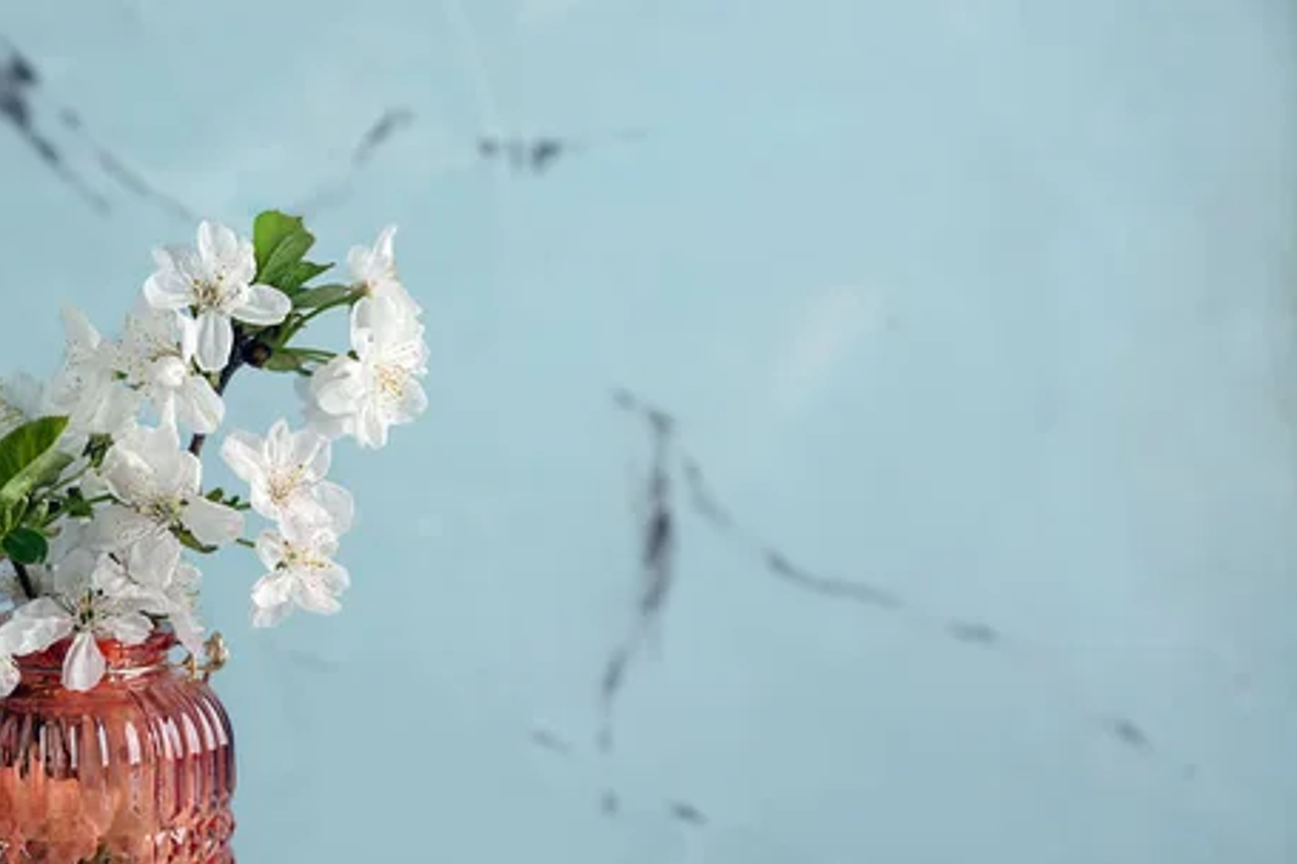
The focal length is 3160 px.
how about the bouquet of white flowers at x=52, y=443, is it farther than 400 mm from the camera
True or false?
true
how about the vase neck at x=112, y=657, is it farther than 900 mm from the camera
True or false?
false
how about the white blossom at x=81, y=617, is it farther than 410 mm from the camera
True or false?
true
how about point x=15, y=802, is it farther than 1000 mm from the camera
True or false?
false
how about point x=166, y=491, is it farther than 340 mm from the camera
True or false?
true
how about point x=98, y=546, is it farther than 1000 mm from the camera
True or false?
false
